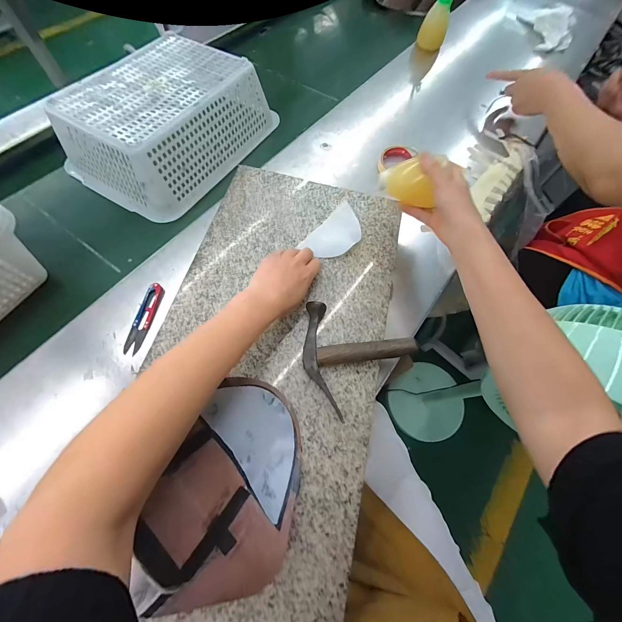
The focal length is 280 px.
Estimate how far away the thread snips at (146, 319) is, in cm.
39.5
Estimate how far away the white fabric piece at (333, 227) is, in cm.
45.0
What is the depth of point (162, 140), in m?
0.490
